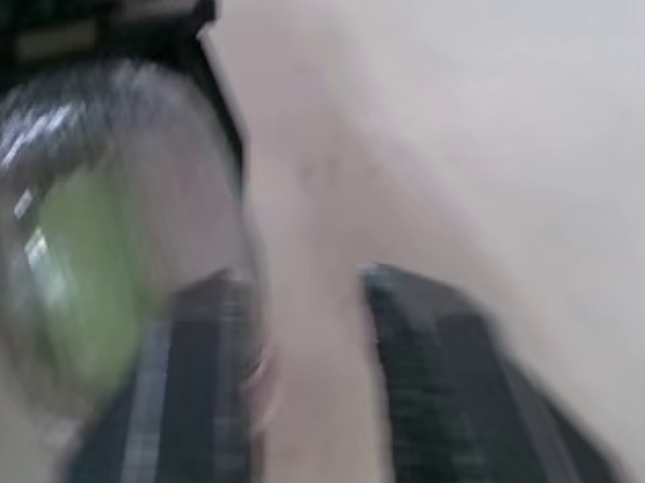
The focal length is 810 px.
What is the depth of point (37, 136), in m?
0.139
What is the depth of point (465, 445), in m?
0.066
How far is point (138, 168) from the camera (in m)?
0.140
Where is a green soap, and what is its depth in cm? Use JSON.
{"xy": [91, 273], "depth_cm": 13.3}
